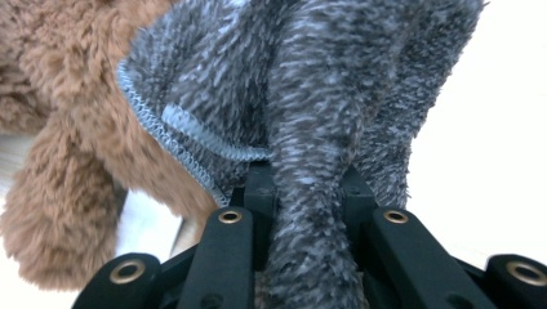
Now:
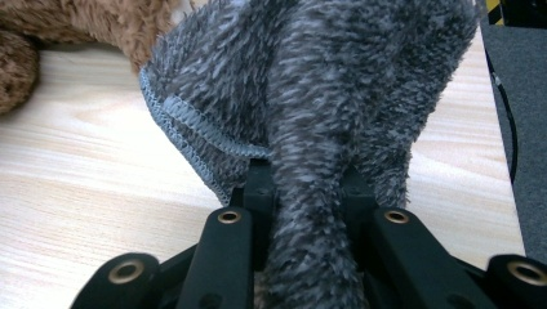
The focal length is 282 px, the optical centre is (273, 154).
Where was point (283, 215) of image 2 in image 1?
moved
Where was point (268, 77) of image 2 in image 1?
moved
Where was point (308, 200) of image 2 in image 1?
moved
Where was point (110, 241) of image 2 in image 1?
out of view
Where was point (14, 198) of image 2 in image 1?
hidden
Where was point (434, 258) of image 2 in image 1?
on the gripper
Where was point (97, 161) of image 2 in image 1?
hidden
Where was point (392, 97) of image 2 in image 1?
moved
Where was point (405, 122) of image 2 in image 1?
moved
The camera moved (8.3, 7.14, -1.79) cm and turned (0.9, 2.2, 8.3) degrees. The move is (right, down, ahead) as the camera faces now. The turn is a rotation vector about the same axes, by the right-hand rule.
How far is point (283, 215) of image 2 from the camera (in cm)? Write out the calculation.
Match in image 1: it moved, so can't triangulate
Depth by eye ~ 7.6 cm
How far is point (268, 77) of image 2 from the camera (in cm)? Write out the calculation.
Match in image 1: it moved, so can't triangulate
Depth by eye ~ 8.6 cm
